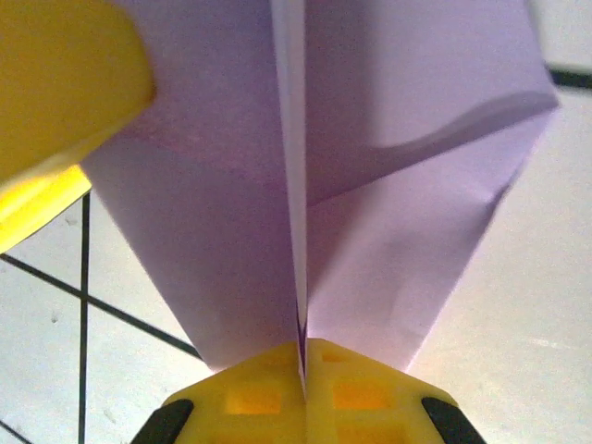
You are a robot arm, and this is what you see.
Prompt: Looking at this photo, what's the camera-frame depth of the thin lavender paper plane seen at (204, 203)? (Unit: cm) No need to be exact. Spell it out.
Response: Eleven centimetres

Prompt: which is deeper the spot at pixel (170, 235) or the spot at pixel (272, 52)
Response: The spot at pixel (170, 235)

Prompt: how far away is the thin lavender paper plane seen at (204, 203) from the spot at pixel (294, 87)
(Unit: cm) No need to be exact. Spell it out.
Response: Four centimetres

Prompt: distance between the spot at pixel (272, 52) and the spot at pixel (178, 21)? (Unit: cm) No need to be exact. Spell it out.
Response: Three centimetres

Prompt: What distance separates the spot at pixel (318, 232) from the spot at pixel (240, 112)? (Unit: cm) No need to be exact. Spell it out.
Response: Four centimetres

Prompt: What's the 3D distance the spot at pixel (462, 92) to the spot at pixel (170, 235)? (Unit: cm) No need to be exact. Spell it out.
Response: Nine centimetres

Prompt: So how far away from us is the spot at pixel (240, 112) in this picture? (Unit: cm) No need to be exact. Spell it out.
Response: Nine centimetres

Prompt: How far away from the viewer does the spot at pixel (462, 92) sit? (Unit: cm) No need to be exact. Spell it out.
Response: Eight centimetres

